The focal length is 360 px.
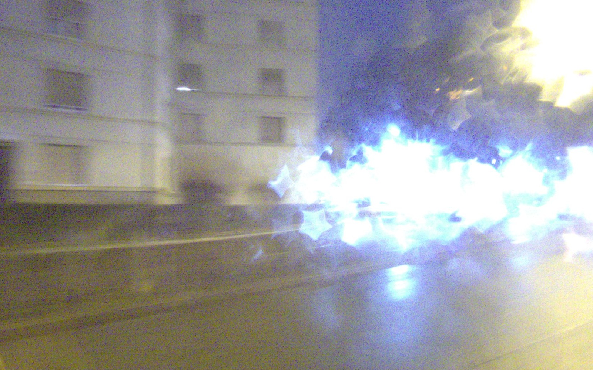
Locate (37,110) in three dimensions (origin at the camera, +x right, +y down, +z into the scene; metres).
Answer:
(-10.58, -2.94, 14.74)

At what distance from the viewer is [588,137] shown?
29198 millimetres

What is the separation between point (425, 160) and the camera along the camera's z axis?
51656 millimetres

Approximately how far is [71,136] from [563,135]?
34.7 meters

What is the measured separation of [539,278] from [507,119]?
2941 centimetres

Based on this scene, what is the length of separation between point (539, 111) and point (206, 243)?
1081 inches

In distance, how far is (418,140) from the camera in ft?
158

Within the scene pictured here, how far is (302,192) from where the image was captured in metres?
23.7

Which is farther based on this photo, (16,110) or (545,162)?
(545,162)

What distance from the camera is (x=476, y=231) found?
13.8 metres

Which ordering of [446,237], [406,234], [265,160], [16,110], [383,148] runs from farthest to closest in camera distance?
1. [383,148]
2. [265,160]
3. [16,110]
4. [406,234]
5. [446,237]

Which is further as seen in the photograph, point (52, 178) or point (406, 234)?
point (52, 178)

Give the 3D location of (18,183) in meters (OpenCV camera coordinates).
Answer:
(-11.11, -0.07, 14.35)

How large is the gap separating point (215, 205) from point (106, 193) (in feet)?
21.8

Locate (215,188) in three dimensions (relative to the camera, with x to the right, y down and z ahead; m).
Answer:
(-3.27, 0.15, 14.68)

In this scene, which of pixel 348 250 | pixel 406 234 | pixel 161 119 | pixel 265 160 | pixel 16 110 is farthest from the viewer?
pixel 265 160

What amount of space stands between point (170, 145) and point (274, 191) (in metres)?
7.60

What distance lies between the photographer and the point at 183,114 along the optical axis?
2266 centimetres

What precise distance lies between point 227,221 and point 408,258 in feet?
21.3

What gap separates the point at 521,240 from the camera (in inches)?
462

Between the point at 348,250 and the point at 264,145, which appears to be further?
the point at 264,145

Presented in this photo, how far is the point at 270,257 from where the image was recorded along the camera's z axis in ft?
27.7

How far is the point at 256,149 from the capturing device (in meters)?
23.3
